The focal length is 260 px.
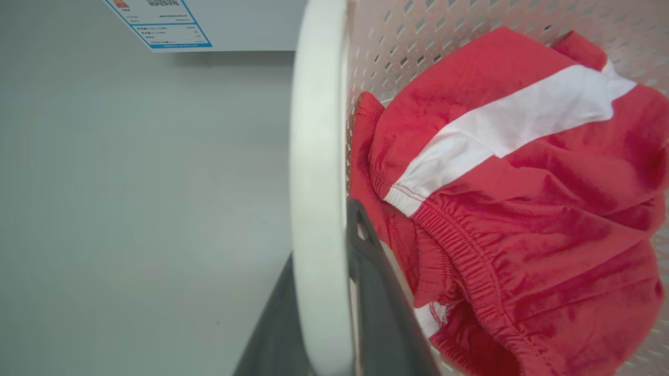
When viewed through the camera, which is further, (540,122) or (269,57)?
(269,57)

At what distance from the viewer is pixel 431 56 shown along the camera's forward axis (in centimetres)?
15.7

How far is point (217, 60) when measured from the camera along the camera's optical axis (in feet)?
0.728

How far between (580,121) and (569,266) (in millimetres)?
84

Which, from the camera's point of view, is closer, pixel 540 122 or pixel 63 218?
pixel 540 122

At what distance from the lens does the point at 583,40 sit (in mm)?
147

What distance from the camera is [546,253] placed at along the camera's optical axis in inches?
5.01

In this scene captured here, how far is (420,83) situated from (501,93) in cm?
4.5

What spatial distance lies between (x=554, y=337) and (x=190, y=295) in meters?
0.241

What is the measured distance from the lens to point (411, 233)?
155 mm

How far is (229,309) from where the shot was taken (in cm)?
20.1

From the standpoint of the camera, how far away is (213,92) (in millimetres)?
219

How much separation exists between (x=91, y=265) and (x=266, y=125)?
0.603ft

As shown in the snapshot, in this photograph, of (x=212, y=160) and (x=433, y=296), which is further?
(x=212, y=160)

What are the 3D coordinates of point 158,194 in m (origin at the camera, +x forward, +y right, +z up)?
(0.207, -0.148, 0.004)

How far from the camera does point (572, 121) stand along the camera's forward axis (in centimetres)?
14.0

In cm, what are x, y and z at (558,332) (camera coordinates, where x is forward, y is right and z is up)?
(12.2, 11.3, -6.8)
